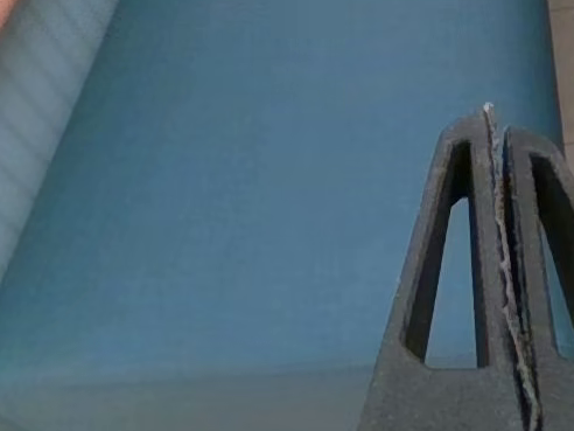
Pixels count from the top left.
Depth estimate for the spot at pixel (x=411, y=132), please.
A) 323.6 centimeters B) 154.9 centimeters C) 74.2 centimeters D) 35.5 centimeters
C
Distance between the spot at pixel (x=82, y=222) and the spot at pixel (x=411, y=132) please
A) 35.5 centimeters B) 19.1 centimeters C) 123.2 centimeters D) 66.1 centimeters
A
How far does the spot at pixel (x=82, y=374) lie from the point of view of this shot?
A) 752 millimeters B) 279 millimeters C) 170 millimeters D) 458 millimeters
A
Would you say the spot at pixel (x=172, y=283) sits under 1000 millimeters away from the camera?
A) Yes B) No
A
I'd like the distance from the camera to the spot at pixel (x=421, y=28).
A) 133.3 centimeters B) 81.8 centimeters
B
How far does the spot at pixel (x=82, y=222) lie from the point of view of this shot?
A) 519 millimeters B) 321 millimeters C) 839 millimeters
C
